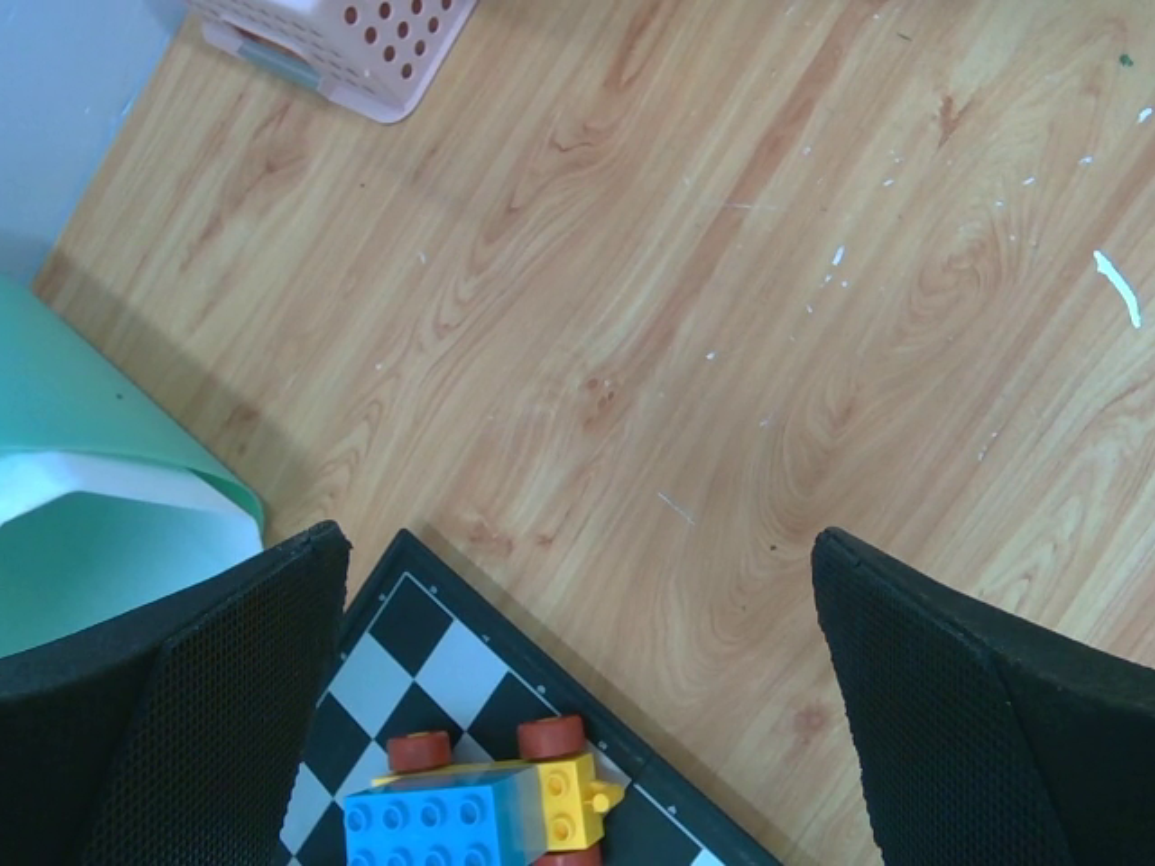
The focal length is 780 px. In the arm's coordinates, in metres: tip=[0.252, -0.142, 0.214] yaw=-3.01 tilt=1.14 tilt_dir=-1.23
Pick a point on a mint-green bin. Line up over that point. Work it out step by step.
Mint-green bin: at (22, 506)
Going straight down, the gripper lands at: (770, 584)
Error right in the picture ≈ -0.239 m
Error up in the picture ≈ 0.019 m
Picture right, in the arm's axes = (cos(yaw), sin(yaw)) = (cos(-3.01), sin(-3.01)) = (-0.991, -0.131)
Picture up, in the arm's axes = (-sin(yaw), cos(yaw)) = (0.131, -0.991)
Move = error right × picture right + error up × picture up = -0.239 × (-0.991, -0.131) + 0.019 × (0.131, -0.991) = (0.239, 0.012) m
Target = tip + move = (0.252, -0.142) + (0.239, 0.012) = (0.491, -0.130) m
Length of the move = √(0.239² + 0.012²) = 0.239 m
Lined up already (within 0.02 m)? 0.239 ≥ 0.02, so no
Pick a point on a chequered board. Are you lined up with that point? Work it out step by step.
Chequered board: at (441, 668)
Going straight down, the gripper lands at: (770, 584)
Error right in the picture ≈ -0.147 m
Error up in the picture ≈ -0.039 m
Picture right, in the arm's axes = (cos(yaw), sin(yaw)) = (cos(-3.01), sin(-3.01)) = (-0.991, -0.131)
Picture up, in the arm's axes = (-sin(yaw), cos(yaw)) = (0.131, -0.991)
Move = error right × picture right + error up × picture up = -0.147 × (-0.991, -0.131) + (-0.039) × (0.131, -0.991) = (0.141, 0.058) m
Target = tip + move = (0.252, -0.142) + (0.141, 0.058) = (0.393, -0.084) m
Length of the move = √(0.141² + 0.058²) = 0.152 m
Lined up (within 0.02 m)? 0.152 ≥ 0.02, so no
